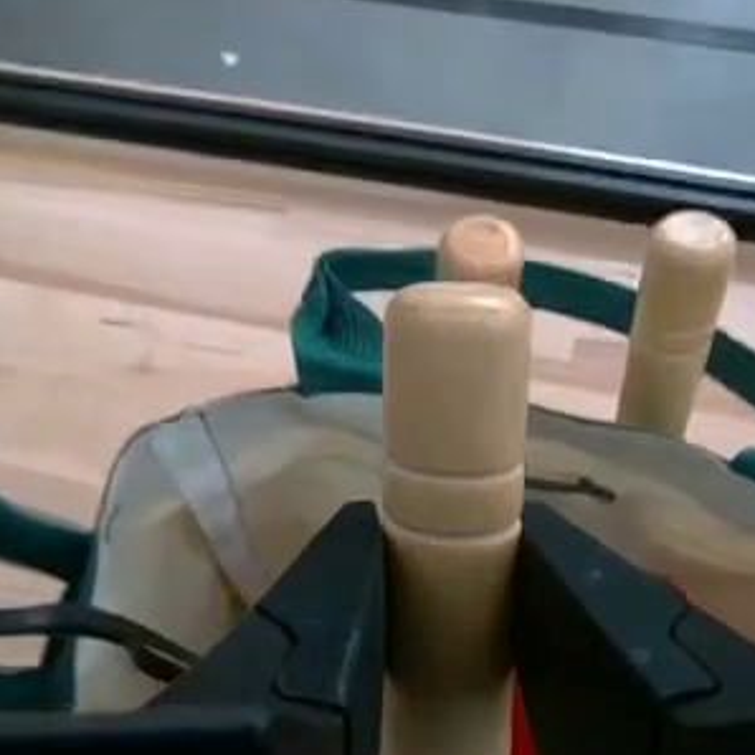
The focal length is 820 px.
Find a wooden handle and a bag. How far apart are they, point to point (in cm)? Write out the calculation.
Wooden handle: pixel (685, 264), depth ≈ 16.5 cm
Bag: pixel (236, 477), depth ≈ 17.6 cm
Gap across the image ≈ 10.2 cm
Depth gap = 17.6 − 16.5 = 1.1 cm
Total distance = √(gap across the image² + depth gap²) = √(10.2² + 1.1²) = 10.3 cm
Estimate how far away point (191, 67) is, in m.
1.727
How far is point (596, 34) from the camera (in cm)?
176.2
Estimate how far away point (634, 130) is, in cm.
162.2
